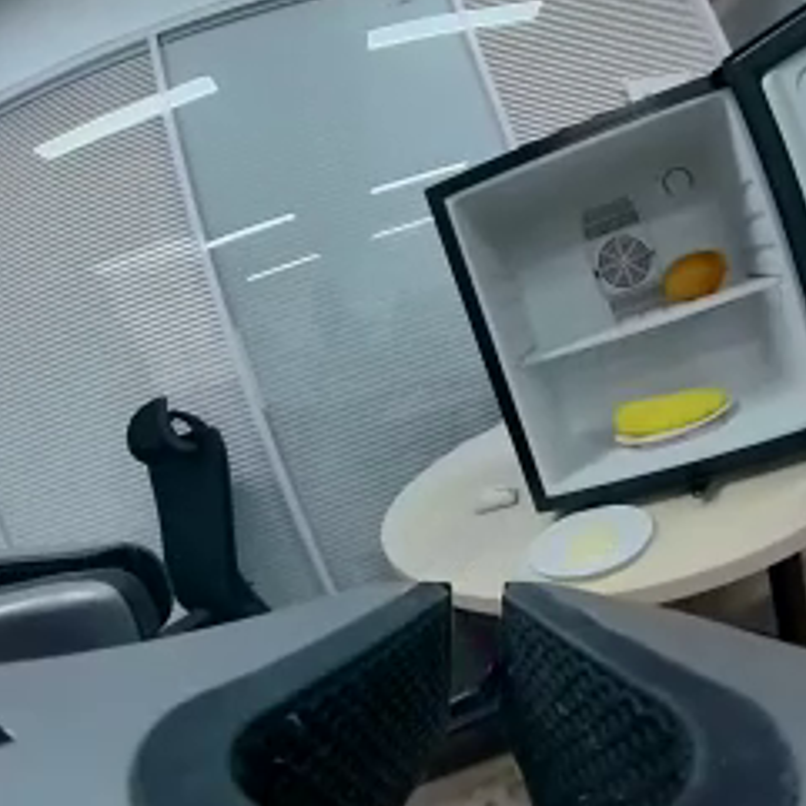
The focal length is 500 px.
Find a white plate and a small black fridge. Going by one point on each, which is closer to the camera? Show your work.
White plate: pixel (590, 543), depth ≈ 56.7 cm
Small black fridge: pixel (610, 359), depth ≈ 79.4 cm
Compare the depths: 56.7 < 79.4
Closer to the camera: white plate
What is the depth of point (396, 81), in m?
1.656
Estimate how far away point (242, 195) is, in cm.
155.2
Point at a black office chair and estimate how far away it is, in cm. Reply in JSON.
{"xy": [175, 479], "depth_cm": 125.5}
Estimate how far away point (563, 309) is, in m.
0.815
